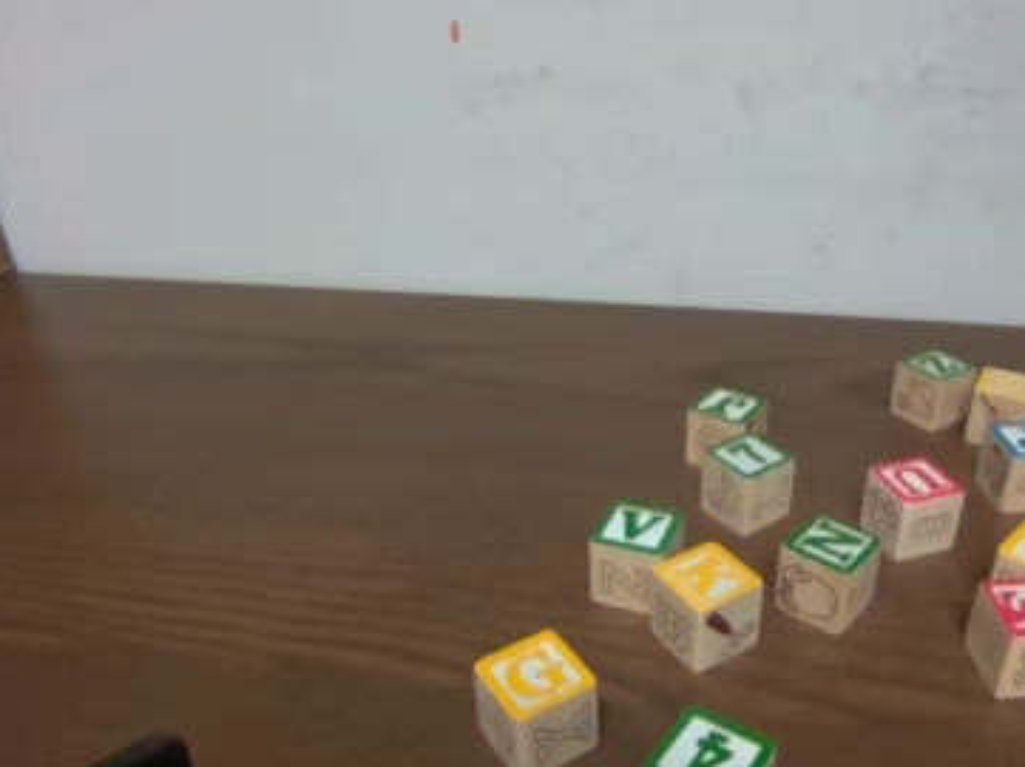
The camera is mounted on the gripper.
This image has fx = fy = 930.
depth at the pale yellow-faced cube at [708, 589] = 0.329 m
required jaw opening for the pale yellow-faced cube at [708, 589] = 0.046 m
